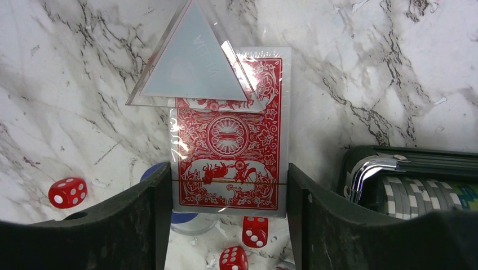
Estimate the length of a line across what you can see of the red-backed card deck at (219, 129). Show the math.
Physical size ≈ 6.1 cm
Edge pixels: (170, 128), (288, 132)
Size in pixels = √((288 − 170)² + (132 − 128)²) = 118 px
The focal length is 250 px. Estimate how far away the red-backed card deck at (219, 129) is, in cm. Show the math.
Distance from the camera = focal length × physical size ÷ size in pixels = 250 × 6.1 ÷ 118 = 12.9 cm
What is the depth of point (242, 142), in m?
0.13
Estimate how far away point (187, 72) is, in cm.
12.2
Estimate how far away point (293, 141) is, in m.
0.16
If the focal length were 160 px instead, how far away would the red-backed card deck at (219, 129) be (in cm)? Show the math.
Distance from the camera = focal length × physical size ÷ size in pixels = 160 × 6.1 ÷ 118 = 8.3 cm
